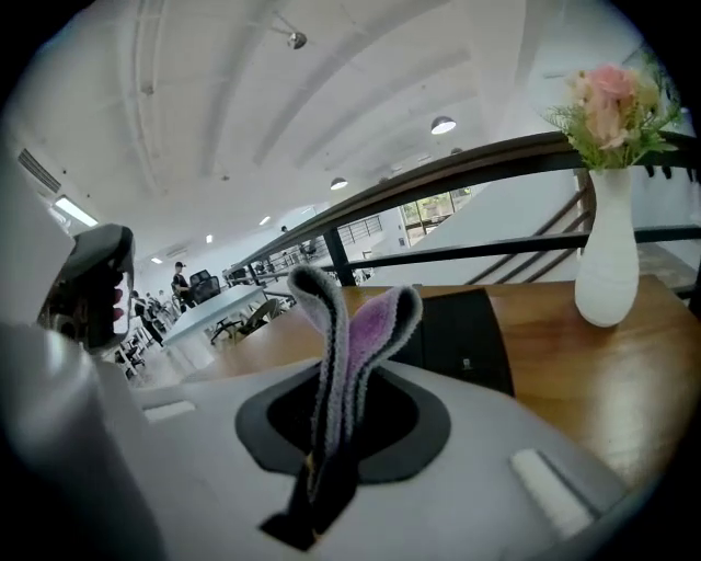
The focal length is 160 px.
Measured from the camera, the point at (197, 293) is 92.6 in away.
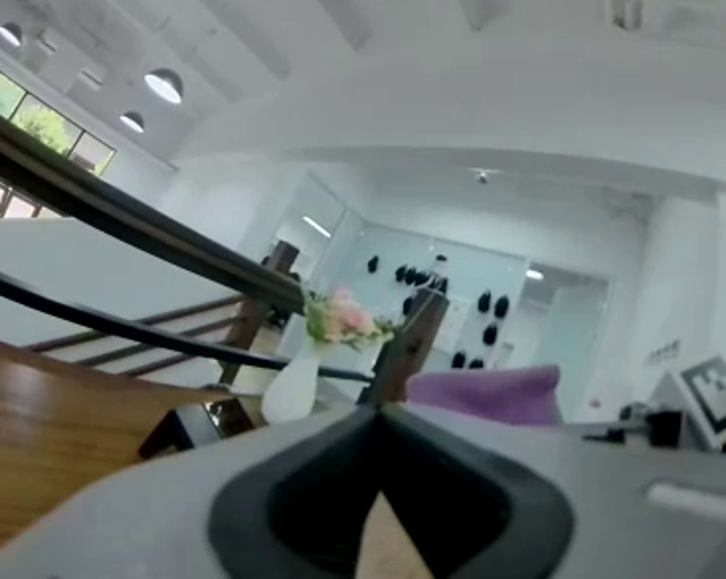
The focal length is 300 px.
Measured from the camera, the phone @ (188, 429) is 12.3 in away.
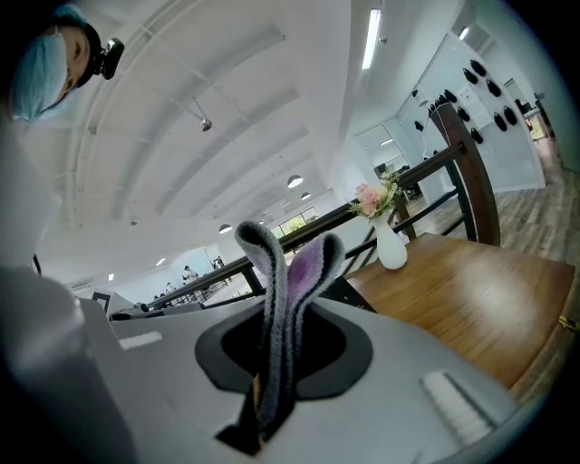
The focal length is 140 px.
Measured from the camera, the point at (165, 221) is 172.1 in away.
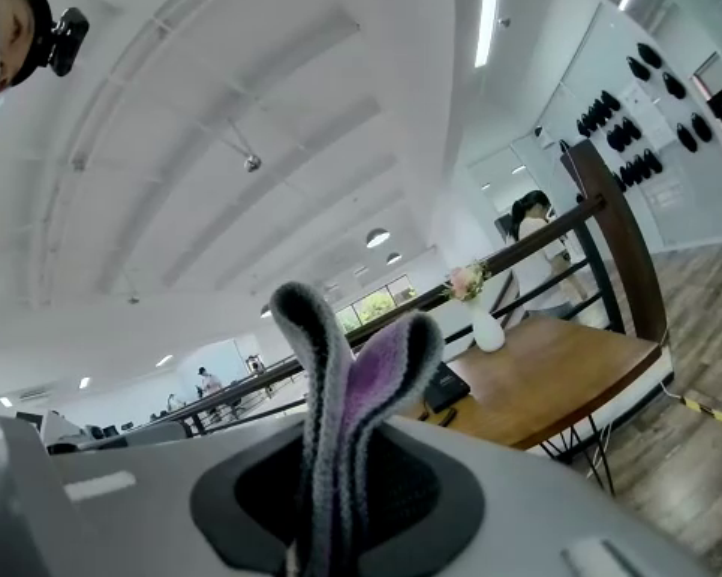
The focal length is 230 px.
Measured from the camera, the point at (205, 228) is 152.8 in away.
